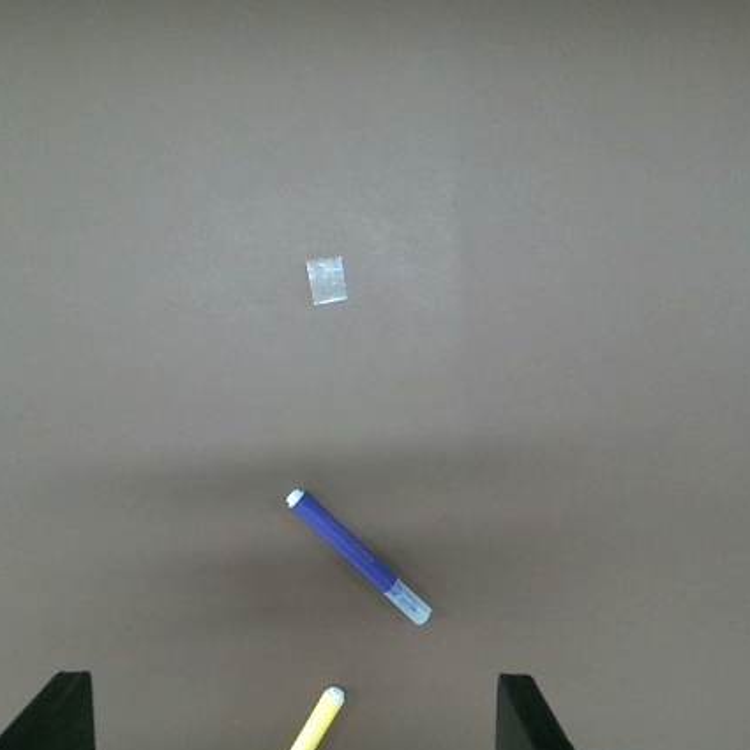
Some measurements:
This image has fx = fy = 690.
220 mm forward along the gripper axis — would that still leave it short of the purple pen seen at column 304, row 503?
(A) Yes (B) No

A

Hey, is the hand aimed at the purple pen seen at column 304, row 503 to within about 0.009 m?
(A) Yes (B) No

B

